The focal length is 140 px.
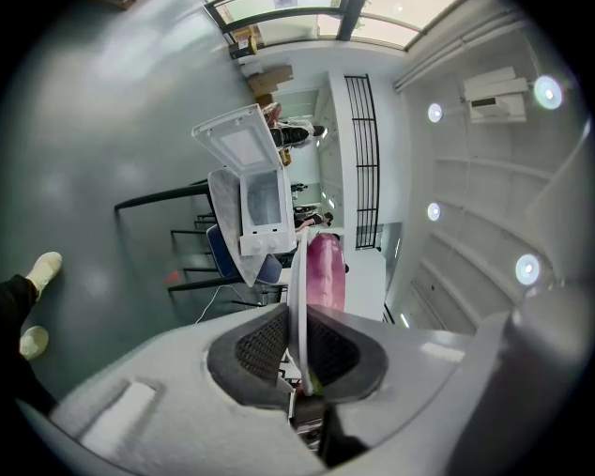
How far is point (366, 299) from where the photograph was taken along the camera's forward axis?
10.793 feet

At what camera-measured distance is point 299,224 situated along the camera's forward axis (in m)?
2.576

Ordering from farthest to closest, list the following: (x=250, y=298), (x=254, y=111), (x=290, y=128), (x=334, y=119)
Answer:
(x=334, y=119) > (x=250, y=298) > (x=290, y=128) > (x=254, y=111)

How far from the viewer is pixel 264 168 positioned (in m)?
0.659

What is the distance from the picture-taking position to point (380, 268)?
13.438ft

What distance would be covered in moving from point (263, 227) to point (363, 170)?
15.567ft

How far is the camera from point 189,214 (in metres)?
1.111

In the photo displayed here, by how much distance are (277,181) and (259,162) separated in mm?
132

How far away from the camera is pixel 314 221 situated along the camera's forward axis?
2529 millimetres

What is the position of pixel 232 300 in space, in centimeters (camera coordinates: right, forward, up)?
(-88.2, 173.2, -85.7)

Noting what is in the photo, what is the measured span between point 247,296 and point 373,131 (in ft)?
18.416

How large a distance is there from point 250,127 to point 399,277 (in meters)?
7.077

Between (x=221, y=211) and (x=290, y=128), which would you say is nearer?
(x=221, y=211)

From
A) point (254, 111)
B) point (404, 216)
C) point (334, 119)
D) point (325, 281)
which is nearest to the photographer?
point (325, 281)

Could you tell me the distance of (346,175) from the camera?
424.9 centimetres

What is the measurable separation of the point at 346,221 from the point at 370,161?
215.6cm

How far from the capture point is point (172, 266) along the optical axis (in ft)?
2.905

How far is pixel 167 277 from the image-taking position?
823mm

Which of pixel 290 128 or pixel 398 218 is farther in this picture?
pixel 398 218

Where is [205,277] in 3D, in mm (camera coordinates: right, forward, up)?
(-933, 1273, -404)

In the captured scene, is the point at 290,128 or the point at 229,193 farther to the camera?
the point at 290,128

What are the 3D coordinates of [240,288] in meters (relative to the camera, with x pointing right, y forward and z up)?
(-0.869, 2.021, -0.780)

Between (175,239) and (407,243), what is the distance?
257.18 inches
